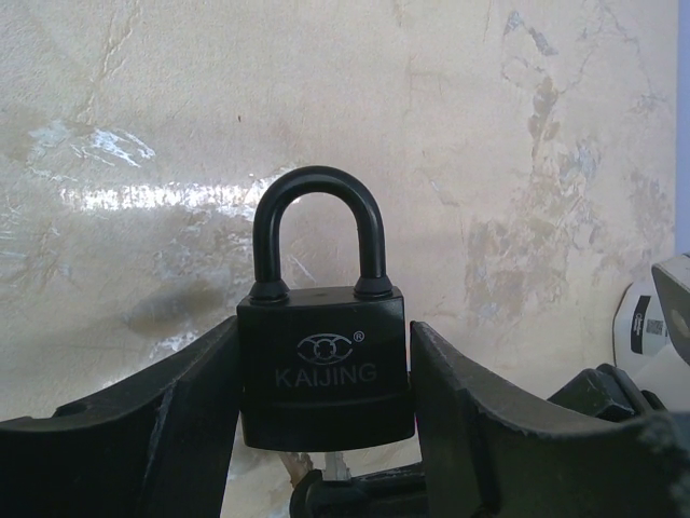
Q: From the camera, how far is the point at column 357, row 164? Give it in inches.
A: 10.0
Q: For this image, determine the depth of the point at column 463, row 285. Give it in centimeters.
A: 31.3
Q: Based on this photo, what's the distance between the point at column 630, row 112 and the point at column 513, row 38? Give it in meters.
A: 0.206
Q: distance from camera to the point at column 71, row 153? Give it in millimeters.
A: 175
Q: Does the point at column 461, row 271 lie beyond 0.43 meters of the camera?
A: no
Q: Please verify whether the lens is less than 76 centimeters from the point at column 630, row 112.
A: yes
